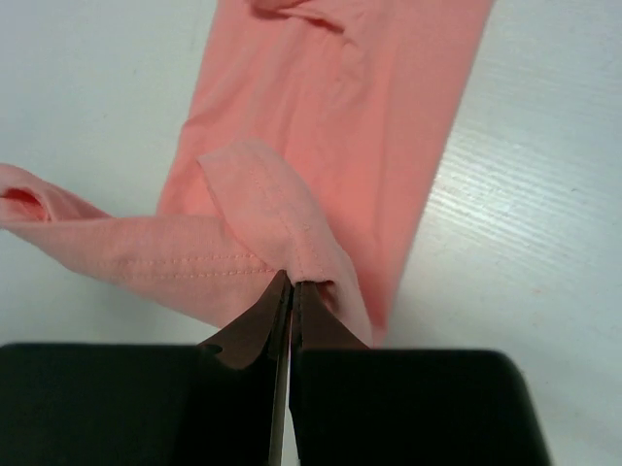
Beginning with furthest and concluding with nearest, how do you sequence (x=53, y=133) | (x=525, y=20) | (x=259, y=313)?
(x=53, y=133) → (x=525, y=20) → (x=259, y=313)

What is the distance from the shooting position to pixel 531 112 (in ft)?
0.809

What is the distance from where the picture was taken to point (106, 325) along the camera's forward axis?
35.2 centimetres

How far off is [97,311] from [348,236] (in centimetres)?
25.1

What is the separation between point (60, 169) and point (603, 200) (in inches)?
18.07

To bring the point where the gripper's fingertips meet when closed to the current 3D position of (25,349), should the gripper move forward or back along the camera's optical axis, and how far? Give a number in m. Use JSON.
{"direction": "back", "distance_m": 0.116}

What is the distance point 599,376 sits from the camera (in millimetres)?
228

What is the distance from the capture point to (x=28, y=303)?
387mm

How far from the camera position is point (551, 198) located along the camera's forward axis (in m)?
0.241

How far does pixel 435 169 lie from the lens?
26.4 centimetres

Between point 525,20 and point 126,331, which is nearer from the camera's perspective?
point 525,20

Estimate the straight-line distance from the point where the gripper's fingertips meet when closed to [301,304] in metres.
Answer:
0.044

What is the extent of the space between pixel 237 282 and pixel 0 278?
393 mm

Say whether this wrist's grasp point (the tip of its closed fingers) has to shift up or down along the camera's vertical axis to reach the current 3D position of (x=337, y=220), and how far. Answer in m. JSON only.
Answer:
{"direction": "up", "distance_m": 0.030}

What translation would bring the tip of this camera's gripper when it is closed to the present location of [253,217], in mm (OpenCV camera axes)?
(-16, -25, -3)

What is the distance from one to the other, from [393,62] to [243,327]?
0.252 m

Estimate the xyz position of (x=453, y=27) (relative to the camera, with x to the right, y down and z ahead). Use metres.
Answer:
(0.100, -0.149, 0.265)

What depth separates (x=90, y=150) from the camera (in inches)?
14.47

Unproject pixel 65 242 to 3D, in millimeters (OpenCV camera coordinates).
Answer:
(-105, 1, 161)

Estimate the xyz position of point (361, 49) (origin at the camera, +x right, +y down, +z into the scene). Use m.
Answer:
(0.037, -0.143, 0.285)

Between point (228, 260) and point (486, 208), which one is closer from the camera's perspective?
point (228, 260)

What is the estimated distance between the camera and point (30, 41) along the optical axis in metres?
0.401

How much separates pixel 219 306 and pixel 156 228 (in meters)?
0.042

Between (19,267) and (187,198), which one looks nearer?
(187,198)

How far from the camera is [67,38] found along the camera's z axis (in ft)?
1.261

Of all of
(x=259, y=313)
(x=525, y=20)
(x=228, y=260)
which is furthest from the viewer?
(x=525, y=20)

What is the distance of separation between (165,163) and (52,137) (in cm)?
14.7
